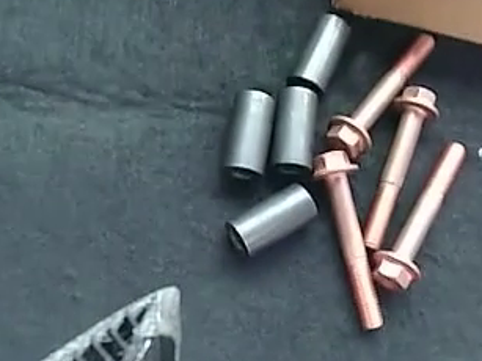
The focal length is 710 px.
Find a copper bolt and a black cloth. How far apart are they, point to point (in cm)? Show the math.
Copper bolt: at (332, 168), depth ≈ 30.4 cm
Black cloth: at (3, 43), depth ≈ 30.7 cm
Offset across the image ≈ 15.0 cm
Depth offset = 30.7 − 30.4 = 0.3 cm
Straight-line distance = √(offset across the image² + depth offset²) = √(15.0² + 0.3²) = 15.0 cm
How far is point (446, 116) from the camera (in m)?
0.338
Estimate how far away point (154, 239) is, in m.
0.296
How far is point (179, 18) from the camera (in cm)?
32.8
